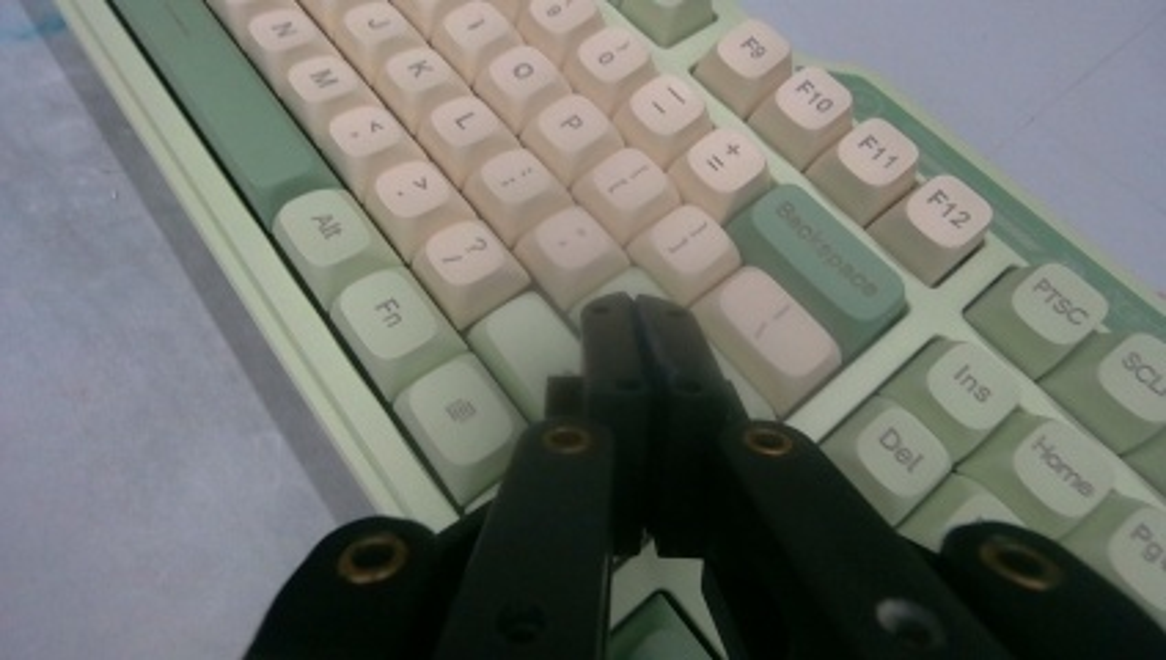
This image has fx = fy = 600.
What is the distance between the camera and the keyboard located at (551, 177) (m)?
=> Approximately 0.126 m.
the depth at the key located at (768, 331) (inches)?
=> About 4.5 in from the camera.
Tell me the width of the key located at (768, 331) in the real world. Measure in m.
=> It's about 0.017 m across.
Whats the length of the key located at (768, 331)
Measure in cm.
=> It measures roughly 2.6 cm.
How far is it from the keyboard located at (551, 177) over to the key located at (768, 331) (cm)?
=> Somewhere around 5.4 cm.
